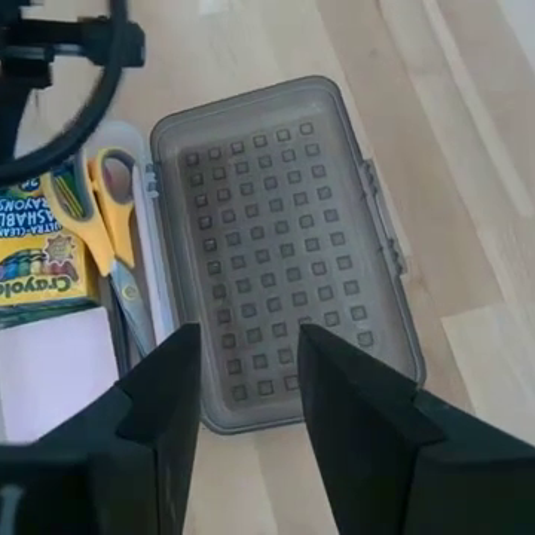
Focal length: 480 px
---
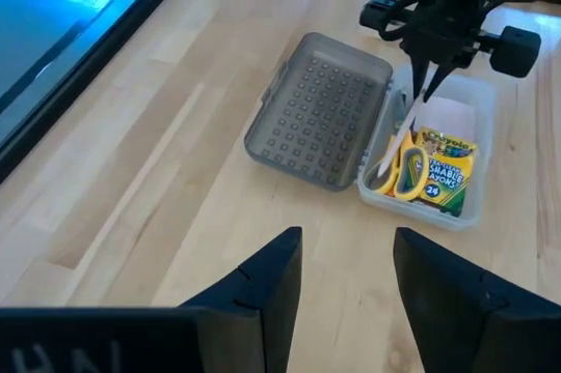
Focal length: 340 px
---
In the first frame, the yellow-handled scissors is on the left.
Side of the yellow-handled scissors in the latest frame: right.
